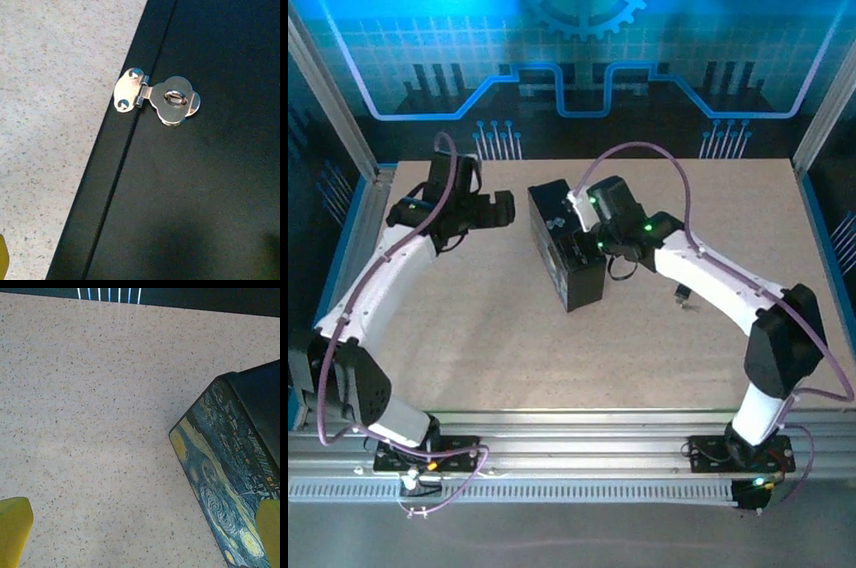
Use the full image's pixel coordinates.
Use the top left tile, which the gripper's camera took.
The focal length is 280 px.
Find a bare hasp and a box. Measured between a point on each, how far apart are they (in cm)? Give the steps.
Bare hasp: pixel (162, 98), depth: about 12.3 cm
Box: pixel (226, 77), depth: about 12.7 cm
Offset in the image plane: about 3.1 cm
Depth offset = 12.7 - 12.3 = 0.4 cm
Total distance = sqrt(offset in the image plane^2 + depth offset^2) = sqrt(3.1^2 + 0.4^2) = 3.1 cm
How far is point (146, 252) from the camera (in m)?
0.106
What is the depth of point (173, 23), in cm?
13.8
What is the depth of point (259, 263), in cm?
10.3
